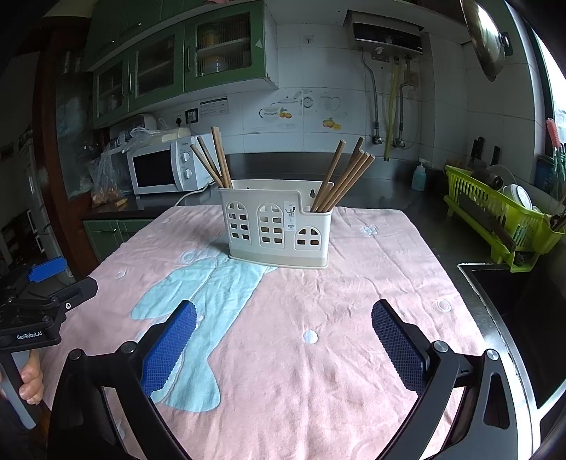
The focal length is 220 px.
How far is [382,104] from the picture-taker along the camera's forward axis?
2.921 feet

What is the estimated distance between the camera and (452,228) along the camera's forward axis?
557mm

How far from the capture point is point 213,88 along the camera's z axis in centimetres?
76.1

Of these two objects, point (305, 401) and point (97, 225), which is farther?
point (97, 225)

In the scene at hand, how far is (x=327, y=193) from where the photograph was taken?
0.320 m

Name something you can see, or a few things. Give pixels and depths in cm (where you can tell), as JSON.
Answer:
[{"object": "sink", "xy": [513, 301]}, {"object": "cream utensil holder", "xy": [278, 226], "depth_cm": 36.5}, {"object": "white microwave", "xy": [166, 168], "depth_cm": 86.3}, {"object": "pink towel", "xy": [371, 283], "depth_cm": 34.4}, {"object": "green dish rack", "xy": [502, 219]}, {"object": "soap bottle", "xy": [419, 175], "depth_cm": 87.7}]

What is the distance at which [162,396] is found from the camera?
0.180 metres

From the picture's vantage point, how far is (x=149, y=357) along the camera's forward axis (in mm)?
61

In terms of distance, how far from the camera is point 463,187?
52.5 cm

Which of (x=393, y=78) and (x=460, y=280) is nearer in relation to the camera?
(x=460, y=280)

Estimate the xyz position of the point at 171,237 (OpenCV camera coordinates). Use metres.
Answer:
(-0.286, -0.007, 0.514)

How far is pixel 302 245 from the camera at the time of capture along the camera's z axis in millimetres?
374

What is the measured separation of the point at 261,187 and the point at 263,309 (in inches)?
8.68

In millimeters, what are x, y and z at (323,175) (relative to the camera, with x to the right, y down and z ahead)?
(221, -349, 1116)

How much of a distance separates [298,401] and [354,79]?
125.8 centimetres

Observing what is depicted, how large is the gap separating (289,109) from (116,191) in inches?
42.14

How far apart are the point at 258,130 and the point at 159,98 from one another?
0.559m
